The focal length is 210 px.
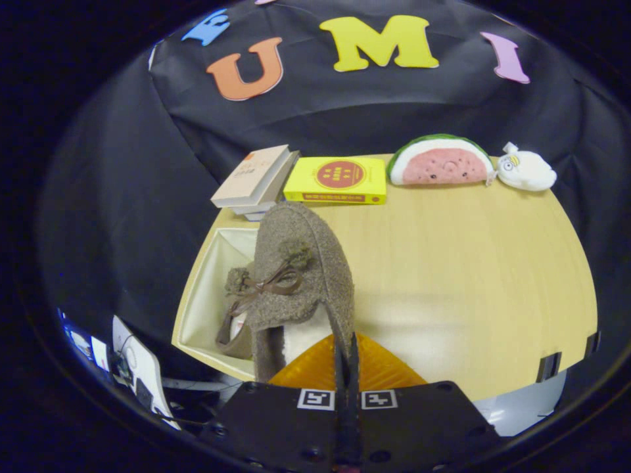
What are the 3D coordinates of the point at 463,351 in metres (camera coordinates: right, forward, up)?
(0.243, 0.244, -0.234)

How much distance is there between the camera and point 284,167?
0.635m

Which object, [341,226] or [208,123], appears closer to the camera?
[341,226]

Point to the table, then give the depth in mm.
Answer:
(467,263), 346 mm

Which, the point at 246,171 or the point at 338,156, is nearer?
the point at 246,171

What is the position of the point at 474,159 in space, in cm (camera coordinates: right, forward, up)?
(39.6, 39.8, 23.6)

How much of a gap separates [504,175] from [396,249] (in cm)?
43.4

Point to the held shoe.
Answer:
[303, 263]

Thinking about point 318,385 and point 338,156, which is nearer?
point 318,385

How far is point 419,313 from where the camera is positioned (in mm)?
323

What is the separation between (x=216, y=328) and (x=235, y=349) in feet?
0.232

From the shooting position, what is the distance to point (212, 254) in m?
0.389

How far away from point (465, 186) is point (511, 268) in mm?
298

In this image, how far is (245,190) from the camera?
0.550m

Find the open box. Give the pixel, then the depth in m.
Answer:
(208, 296), 0.358 m

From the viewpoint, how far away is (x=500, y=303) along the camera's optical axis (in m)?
0.267

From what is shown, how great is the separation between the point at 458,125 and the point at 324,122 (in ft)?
1.702

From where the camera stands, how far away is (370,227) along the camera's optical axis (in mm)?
475

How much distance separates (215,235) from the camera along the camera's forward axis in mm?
398

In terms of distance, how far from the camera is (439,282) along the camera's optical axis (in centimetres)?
34.5
